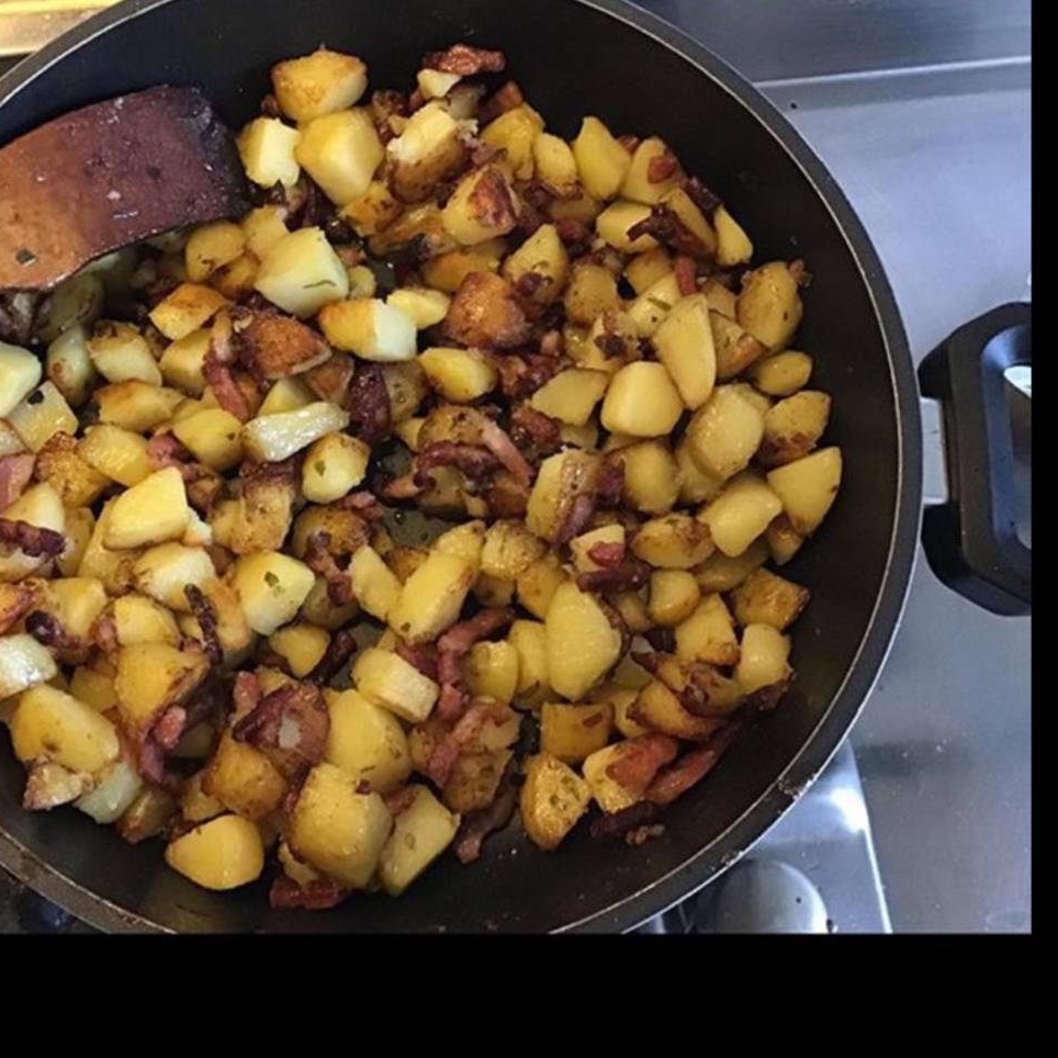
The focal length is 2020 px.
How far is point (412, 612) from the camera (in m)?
0.58
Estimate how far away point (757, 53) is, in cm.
66.8
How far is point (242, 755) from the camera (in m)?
0.57
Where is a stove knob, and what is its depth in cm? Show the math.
Location: (762, 901)
Edges: (698, 903), (824, 901)
Apparent size = √((824 − 698)² + (903 − 901)²) = 126 px
Actual size ≈ 3.7 cm
Depth = focal length × actual size ÷ apparent size = 2020 × 3.7 ÷ 126 = 59.3 cm
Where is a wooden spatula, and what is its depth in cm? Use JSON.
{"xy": [13, 216], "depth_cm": 56.1}
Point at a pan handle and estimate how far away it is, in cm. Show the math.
Location: (985, 460)
Edges: (981, 606), (988, 314)
Apparent size = √((988 − 981)² + (606 − 314)²) = 292 px
Actual size ≈ 8.1 cm
Depth = focal length × actual size ÷ apparent size = 2020 × 8.1 ÷ 292 = 56.0 cm
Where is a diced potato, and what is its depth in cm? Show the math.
Location: (339, 825)
Edges: (318, 764), (360, 887)
Apparent size = √((360 − 318)² + (887 − 764)²) = 130 px
Actual size ≈ 3.5 cm
Depth = focal length × actual size ÷ apparent size = 2020 × 3.5 ÷ 130 = 54.4 cm
